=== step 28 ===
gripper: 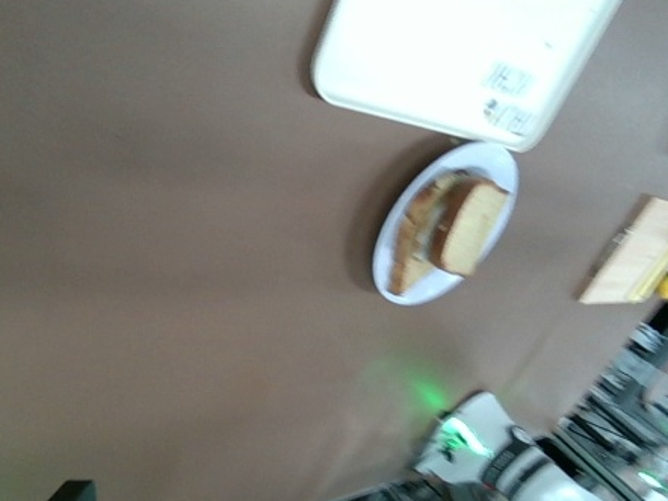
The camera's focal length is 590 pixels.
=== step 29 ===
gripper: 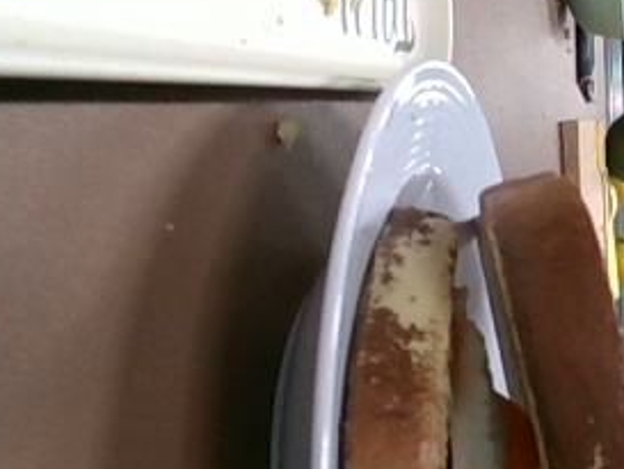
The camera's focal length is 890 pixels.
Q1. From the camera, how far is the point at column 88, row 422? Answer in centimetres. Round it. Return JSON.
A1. {"result_cm": 15}

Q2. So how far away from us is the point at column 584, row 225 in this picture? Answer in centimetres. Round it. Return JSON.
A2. {"result_cm": 17}

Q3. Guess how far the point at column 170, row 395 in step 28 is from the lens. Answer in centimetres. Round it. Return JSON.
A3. {"result_cm": 62}

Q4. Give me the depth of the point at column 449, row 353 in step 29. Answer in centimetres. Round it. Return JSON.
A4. {"result_cm": 18}

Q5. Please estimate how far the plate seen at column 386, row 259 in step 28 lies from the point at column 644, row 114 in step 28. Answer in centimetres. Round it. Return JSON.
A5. {"result_cm": 52}

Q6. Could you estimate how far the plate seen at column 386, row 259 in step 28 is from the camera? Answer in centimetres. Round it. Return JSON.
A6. {"result_cm": 67}

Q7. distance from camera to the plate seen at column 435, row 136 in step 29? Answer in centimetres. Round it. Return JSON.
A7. {"result_cm": 25}

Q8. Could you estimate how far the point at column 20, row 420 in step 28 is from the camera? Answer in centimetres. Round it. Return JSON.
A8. {"result_cm": 52}

